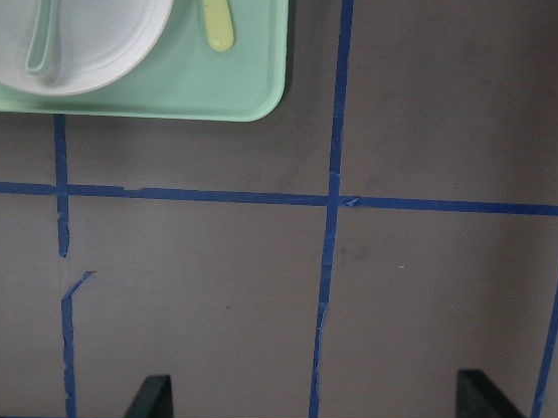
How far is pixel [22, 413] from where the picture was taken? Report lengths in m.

Pixel [22, 413] sits about 0.457 m away.

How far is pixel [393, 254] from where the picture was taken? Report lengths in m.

Pixel [393, 254] sits about 0.446 m away.

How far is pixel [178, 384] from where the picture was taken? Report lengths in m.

Pixel [178, 384] sits about 0.461 m away.

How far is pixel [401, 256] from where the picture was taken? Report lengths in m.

Pixel [401, 256] sits about 0.447 m away.

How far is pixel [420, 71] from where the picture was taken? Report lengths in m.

Pixel [420, 71] sits about 0.412 m away.

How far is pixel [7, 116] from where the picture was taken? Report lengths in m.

Pixel [7, 116] sits about 0.400 m away.

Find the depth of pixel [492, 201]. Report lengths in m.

It's roughly 0.441 m from the lens.

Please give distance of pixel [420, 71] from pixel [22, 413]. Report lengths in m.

0.501 m or so.

